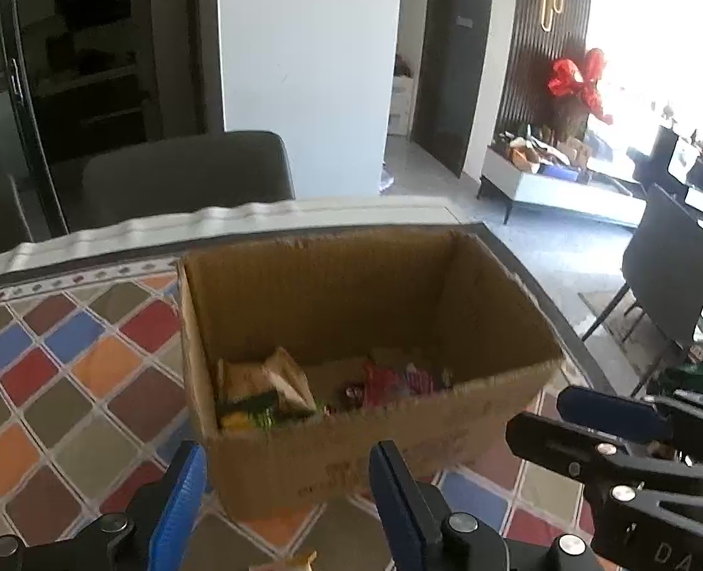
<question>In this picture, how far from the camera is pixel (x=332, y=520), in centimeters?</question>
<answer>26.0 cm.</answer>
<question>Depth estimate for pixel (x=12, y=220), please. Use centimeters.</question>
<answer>55.1 cm.</answer>
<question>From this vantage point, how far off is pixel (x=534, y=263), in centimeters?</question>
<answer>205.9 cm.</answer>
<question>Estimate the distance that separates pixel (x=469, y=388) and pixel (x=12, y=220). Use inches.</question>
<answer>33.0 in.</answer>
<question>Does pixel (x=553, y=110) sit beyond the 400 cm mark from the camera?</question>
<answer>Nope.</answer>
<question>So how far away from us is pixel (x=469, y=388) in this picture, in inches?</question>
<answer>7.6 in.</answer>
